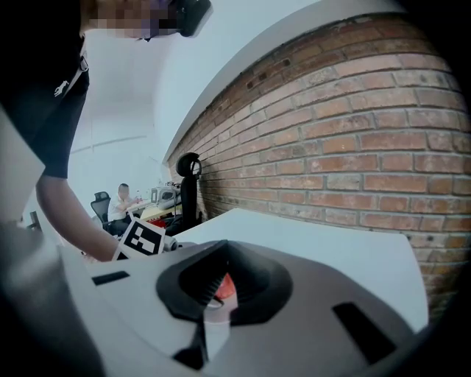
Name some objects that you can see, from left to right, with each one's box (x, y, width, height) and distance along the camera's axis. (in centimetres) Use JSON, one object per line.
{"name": "yellow desk", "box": [141, 204, 41, 17], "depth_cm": 98.9}
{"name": "black office chair", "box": [164, 152, 38, 84], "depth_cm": 72.9}

